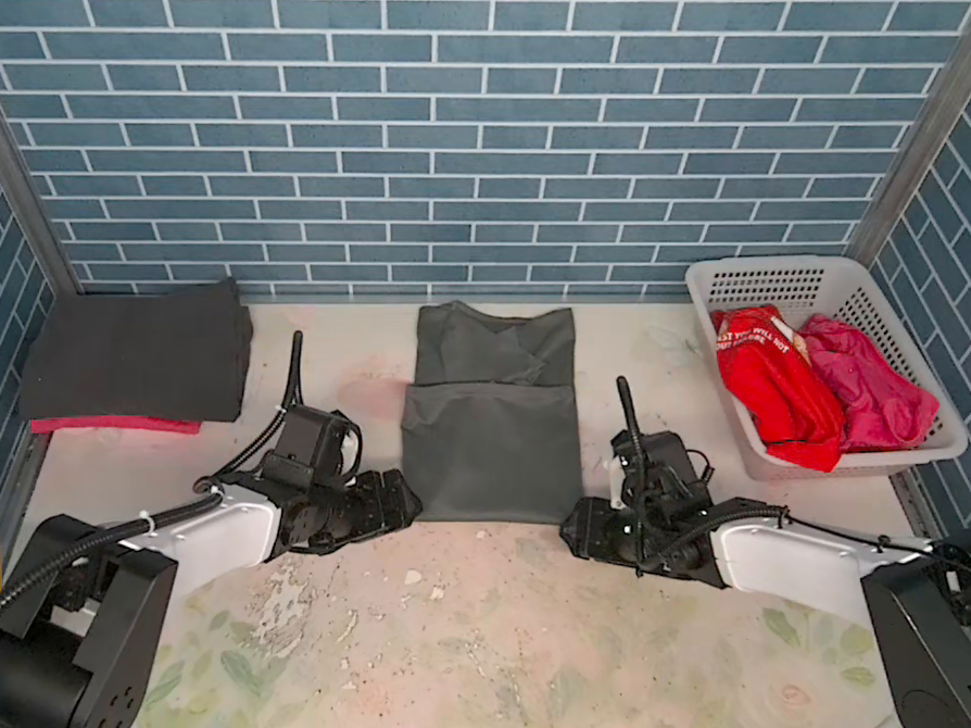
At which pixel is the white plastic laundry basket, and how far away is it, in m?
(715, 287), 1.164 m
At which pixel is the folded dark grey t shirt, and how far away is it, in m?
(189, 339), 1.128 m
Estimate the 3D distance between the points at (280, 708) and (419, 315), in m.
0.590
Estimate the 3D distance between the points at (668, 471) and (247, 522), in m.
0.390
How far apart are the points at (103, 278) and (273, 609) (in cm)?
61.9
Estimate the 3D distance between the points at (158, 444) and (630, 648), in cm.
64.5
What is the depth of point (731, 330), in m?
1.020
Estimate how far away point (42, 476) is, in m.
1.048
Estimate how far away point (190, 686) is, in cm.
86.6
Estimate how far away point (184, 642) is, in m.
0.898
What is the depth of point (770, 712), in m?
0.858
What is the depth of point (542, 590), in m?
0.938
